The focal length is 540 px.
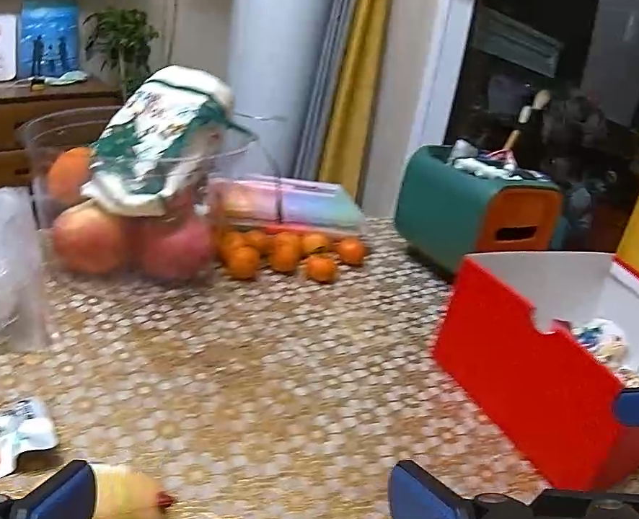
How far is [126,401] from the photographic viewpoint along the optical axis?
37.0 cm

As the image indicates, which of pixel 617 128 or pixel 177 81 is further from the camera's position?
pixel 617 128

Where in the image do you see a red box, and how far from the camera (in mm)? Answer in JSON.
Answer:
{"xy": [531, 391], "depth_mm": 399}

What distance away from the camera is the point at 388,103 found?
1798 millimetres

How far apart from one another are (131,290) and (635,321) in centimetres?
57.4

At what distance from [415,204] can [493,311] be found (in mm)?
263

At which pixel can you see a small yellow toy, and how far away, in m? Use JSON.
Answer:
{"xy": [122, 507], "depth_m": 0.242}

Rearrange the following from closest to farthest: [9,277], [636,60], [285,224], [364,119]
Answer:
[9,277]
[285,224]
[364,119]
[636,60]

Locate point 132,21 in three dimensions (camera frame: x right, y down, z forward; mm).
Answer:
(-569, -791, 1557)

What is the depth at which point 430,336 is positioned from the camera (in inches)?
21.38

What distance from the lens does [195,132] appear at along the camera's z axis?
51.2cm

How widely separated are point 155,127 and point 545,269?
42.2cm

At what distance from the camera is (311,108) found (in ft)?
5.748

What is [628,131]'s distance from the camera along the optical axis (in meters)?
2.600

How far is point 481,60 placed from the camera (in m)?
1.873

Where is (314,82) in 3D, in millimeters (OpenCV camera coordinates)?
(-5, -589, 1734)

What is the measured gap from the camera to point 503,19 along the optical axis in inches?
72.48

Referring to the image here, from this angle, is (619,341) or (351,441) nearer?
(351,441)

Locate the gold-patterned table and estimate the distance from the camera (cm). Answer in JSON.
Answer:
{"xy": [249, 391], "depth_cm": 41.2}

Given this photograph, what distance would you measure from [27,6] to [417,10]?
128.0 cm
